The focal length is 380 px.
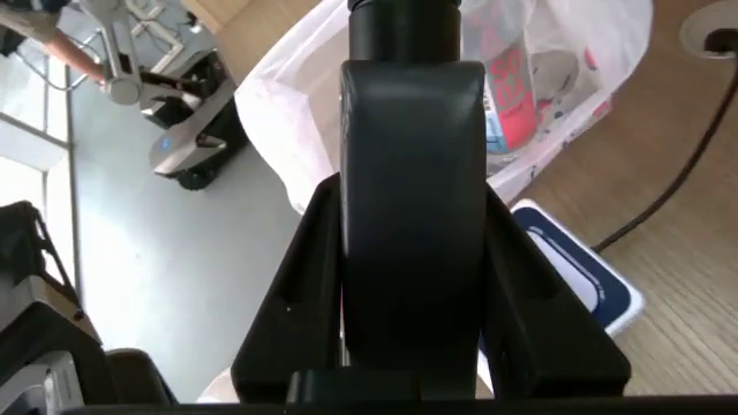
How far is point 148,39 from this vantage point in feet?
7.40

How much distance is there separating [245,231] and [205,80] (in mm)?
648

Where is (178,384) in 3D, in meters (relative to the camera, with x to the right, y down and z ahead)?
(-0.648, 0.604, 1.266)

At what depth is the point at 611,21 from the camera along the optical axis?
0.25 meters

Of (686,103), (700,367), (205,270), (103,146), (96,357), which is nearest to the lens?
(700,367)

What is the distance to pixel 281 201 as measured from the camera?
52.51 inches

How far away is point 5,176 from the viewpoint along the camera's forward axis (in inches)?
78.85

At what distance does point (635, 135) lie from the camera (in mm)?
313

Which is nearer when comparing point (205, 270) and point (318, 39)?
point (318, 39)

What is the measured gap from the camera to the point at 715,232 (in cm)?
26.3

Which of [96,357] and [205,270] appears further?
[205,270]

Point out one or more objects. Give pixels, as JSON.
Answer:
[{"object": "dark bottle", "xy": [412, 115]}, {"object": "open bag", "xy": [299, 69]}, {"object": "scanner", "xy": [577, 283]}]

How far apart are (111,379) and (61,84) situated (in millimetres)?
2990

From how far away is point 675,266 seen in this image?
26.6 centimetres

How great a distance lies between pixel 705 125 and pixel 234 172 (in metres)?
1.47

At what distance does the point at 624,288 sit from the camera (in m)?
0.22

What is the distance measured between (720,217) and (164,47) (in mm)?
2495

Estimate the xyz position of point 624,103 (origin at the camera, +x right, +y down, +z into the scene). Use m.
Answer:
(0.224, -0.091, 0.328)
